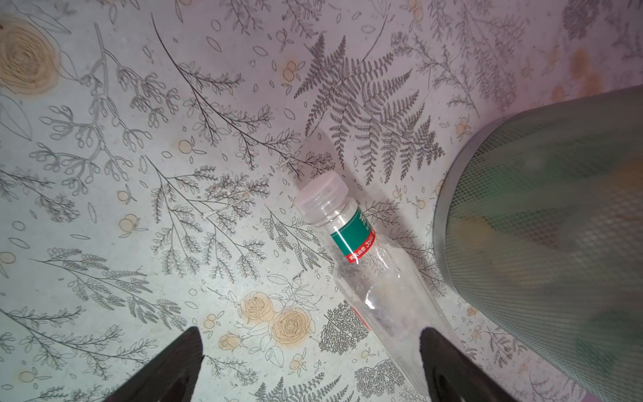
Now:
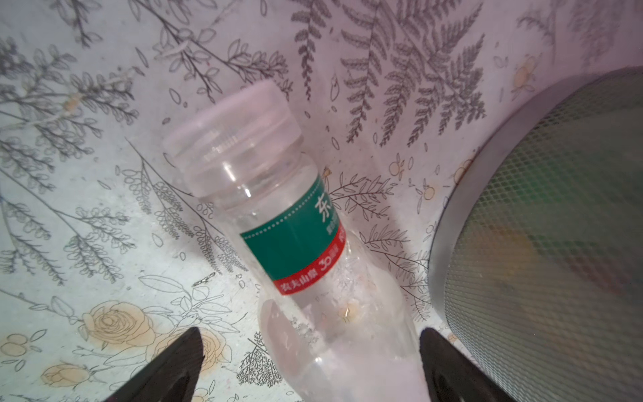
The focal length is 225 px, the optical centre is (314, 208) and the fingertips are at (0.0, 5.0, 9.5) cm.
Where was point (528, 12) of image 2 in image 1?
[452, 98]
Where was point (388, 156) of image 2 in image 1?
[390, 188]
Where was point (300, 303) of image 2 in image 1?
[359, 265]
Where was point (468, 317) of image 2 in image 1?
[463, 277]
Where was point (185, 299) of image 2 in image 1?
[288, 288]
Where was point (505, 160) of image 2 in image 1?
[461, 177]
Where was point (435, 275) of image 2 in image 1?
[440, 259]
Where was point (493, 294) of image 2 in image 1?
[475, 260]
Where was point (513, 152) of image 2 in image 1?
[464, 172]
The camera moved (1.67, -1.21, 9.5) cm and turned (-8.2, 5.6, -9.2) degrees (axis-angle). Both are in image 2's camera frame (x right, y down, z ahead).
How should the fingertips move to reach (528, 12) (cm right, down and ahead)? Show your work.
In image 1: (452, 98)
Lens distortion: small
Without the rotation = (452, 98) rotated by (8.2, -5.6, 9.2) degrees = (451, 86)
Shift in x = 451 − 528 = -77 px
Pixels from centre = 451 − 314 = 137 px
Depth = (focal length × move right − pixels from centre × move ahead) / shift = (225 × 1.67 − 137 × 9.5) / (-77) = (375.75 − 1301.5) / (-77) = -925.75 / (-77) = 12.0 cm
Right of the camera ≈ 11.4 cm
Down from the camera ≈ -9.8 cm
From the fingertips = (right, down, depth) − fingertips = (11.4, -9.8, 12.0) − (0.0, 5.0, 9.5) = (11.4, -14.8, 2.5) cm
Between the fingers? no
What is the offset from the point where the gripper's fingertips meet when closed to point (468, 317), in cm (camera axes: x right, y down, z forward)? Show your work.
In image 1: (463, 277)
Lens distortion: small
Without the rotation = (463, 277) rotated by (8.2, -5.6, 9.2) degrees = (419, 259)
Shift in y = 259 − 317 = -58 px
Pixels from centre = 259 − 208 = 51 px
Depth = (focal length × move down − pixels from centre × move ahead) / shift = (225 × (-1.21) − 51 × 9.5) / (-58) = (-272.25 − 484.5) / (-58) = -756.75 / (-58) = 13.0 cm
Right of the camera ≈ 9.0 cm
Down from the camera ≈ 5.9 cm
From the fingertips = (right, down, depth) − fingertips = (9.0, 5.9, 13.0) − (0.0, 5.0, 9.5) = (9.0, 0.9, 3.5) cm
Between the fingers? no
